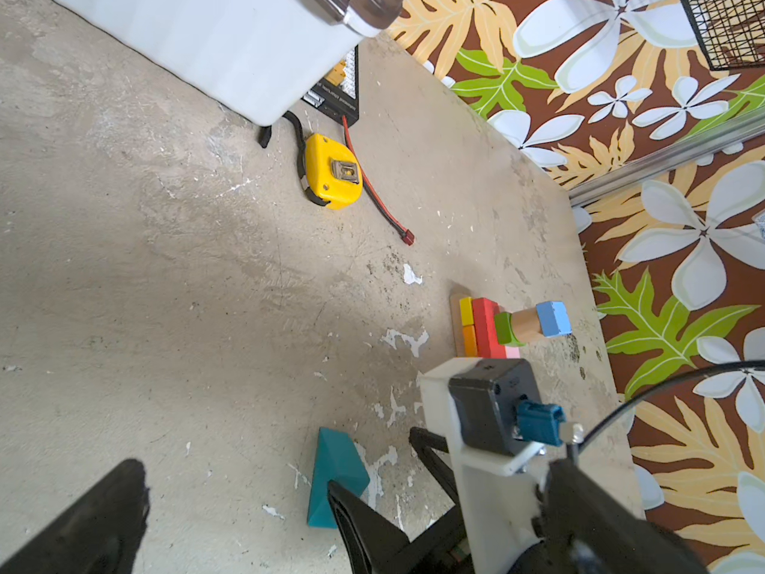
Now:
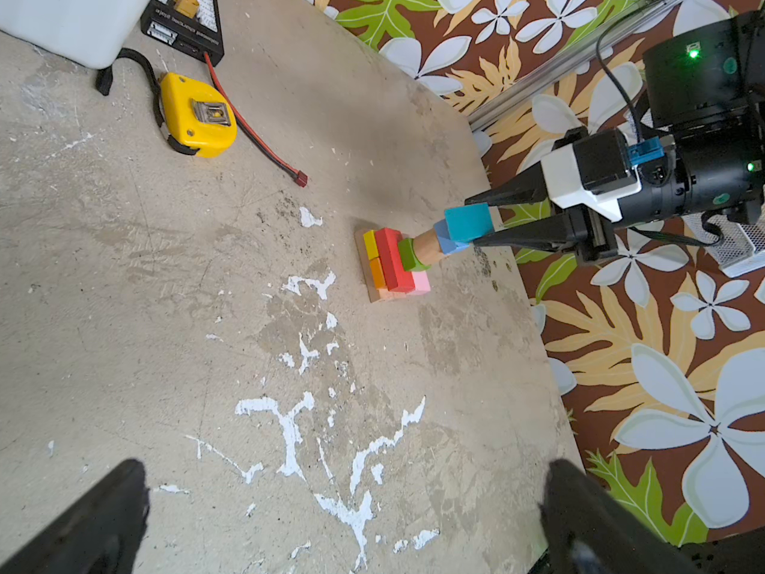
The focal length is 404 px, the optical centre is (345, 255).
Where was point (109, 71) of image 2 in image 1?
[269, 128]
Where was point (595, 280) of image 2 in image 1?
[699, 390]
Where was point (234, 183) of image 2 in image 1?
[351, 234]
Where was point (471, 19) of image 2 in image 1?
[587, 100]
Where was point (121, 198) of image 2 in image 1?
[264, 237]
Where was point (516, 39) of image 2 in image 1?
[633, 123]
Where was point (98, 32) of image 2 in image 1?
[272, 98]
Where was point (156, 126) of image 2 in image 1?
[297, 177]
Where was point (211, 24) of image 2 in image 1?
[351, 92]
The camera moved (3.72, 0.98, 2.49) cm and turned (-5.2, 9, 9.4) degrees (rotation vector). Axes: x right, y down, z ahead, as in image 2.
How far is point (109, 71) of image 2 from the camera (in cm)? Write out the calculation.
In image 1: (269, 128)
Lens distortion: small, but non-square pixels can throw off triangulation
Estimated depth ≈ 29.0 cm
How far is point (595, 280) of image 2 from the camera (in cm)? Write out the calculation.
In image 1: (699, 390)
Lens distortion: small, but non-square pixels can throw off triangulation
Estimated depth ≈ 76.2 cm
